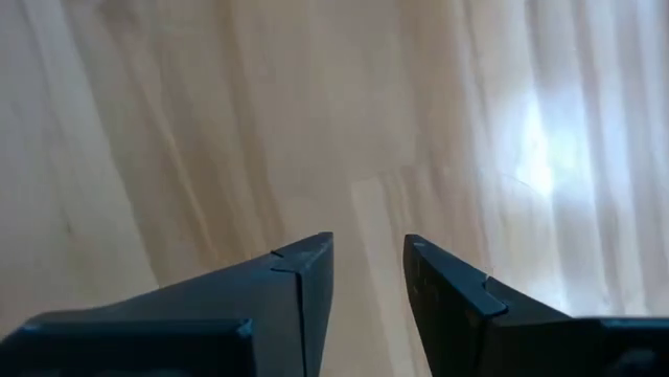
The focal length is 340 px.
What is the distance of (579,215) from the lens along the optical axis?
0.789ft

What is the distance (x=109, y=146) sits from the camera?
0.12 metres

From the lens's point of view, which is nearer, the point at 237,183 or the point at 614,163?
the point at 237,183

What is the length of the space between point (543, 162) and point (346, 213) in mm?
145

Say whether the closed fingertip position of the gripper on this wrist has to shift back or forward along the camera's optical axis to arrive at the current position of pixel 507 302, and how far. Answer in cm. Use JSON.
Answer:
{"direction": "back", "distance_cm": 4.7}

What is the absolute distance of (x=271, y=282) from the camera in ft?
0.22

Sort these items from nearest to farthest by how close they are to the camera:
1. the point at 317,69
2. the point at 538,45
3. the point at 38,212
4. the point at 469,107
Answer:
1. the point at 38,212
2. the point at 317,69
3. the point at 469,107
4. the point at 538,45

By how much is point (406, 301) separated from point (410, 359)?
0.03m

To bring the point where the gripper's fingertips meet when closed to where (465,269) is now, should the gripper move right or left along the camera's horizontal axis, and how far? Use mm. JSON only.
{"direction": "right", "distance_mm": 18}

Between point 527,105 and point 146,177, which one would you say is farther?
point 527,105

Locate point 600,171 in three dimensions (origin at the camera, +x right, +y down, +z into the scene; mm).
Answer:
(192, -14, 248)

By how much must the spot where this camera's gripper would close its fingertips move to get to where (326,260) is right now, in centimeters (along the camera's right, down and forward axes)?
(-1.4, 0.1, -1.7)

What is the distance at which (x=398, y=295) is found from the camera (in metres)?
0.18

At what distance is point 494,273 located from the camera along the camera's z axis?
0.683 feet

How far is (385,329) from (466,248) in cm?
6.7

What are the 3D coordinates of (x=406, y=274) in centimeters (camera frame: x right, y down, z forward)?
(1.9, 2.5, 10.0)

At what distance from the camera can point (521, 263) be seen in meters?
0.22

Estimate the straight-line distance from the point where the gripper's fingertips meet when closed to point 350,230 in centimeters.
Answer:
5.7

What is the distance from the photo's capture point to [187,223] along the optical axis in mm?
135

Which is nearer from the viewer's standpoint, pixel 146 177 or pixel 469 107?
pixel 146 177

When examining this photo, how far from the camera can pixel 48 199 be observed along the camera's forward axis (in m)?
0.12

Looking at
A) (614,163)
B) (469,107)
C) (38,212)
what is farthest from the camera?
(614,163)

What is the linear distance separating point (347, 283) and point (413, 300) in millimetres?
76

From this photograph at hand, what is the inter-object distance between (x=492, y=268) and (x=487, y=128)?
3.35 inches

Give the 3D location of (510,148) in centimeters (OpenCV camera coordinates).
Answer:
(10.5, -2.5, 20.7)

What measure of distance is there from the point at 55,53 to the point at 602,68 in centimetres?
31.6

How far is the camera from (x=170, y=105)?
0.13 meters
